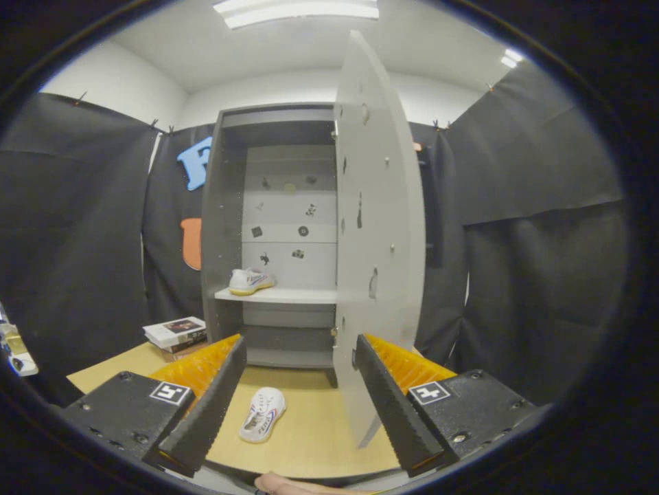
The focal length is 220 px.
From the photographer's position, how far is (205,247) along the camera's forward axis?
51.6 centimetres

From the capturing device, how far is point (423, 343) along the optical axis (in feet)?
3.70

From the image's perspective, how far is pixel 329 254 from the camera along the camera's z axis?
79.5 centimetres

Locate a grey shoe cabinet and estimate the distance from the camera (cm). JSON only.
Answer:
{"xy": [225, 206], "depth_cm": 63.2}

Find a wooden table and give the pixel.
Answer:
[319, 427]

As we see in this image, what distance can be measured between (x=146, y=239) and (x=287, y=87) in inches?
62.29

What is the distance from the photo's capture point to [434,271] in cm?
112.1

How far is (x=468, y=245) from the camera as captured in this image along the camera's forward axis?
1.09 metres

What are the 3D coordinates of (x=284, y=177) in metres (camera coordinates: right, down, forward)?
(-0.163, -0.308, 0.804)

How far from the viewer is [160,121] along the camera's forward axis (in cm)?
96.3

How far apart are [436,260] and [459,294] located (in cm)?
27.7

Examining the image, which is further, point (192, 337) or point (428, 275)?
point (428, 275)

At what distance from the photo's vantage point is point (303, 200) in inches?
31.57

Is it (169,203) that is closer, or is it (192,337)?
(192,337)

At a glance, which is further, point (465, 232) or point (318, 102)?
point (465, 232)

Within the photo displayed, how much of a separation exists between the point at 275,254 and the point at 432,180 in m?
0.97

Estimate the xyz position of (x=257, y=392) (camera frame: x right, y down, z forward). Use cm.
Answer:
(-17.0, 42.7, 43.8)

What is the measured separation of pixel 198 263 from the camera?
970 mm

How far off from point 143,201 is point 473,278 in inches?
75.70
